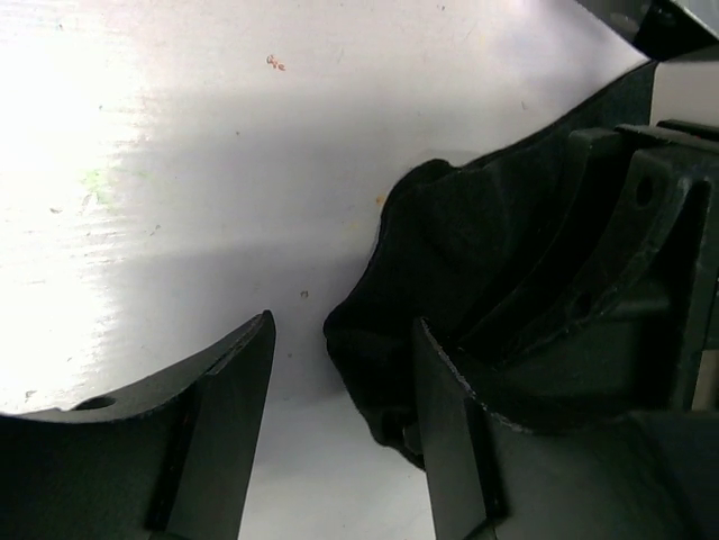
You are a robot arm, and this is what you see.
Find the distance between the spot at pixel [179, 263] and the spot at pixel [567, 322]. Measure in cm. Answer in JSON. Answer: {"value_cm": 11.8}
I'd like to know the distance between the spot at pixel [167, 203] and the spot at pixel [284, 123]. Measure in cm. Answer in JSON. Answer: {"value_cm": 4.4}
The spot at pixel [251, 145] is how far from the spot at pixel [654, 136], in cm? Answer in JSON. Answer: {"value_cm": 11.8}
